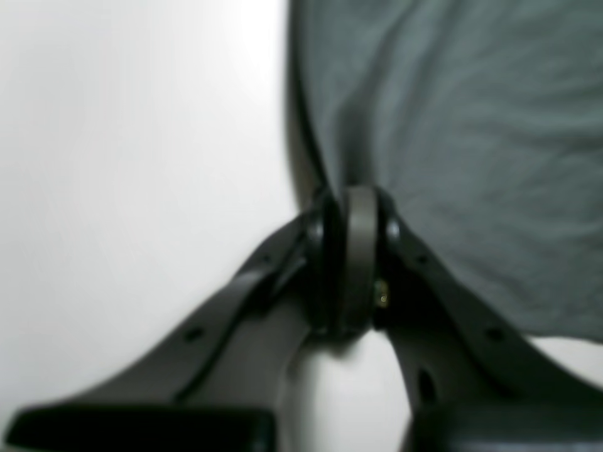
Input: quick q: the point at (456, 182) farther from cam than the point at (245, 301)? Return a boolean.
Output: true
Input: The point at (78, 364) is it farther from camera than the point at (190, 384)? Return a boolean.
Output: true
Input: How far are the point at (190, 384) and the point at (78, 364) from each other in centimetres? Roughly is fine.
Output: Around 11cm, point to point.
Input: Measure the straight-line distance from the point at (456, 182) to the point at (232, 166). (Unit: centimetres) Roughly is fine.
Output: Just about 10cm.
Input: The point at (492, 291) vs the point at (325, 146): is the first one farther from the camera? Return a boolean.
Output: true
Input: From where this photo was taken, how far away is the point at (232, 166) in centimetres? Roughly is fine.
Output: It's roughly 13cm from the lens.
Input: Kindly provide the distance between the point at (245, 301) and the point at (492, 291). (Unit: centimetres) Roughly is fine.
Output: approx 14cm
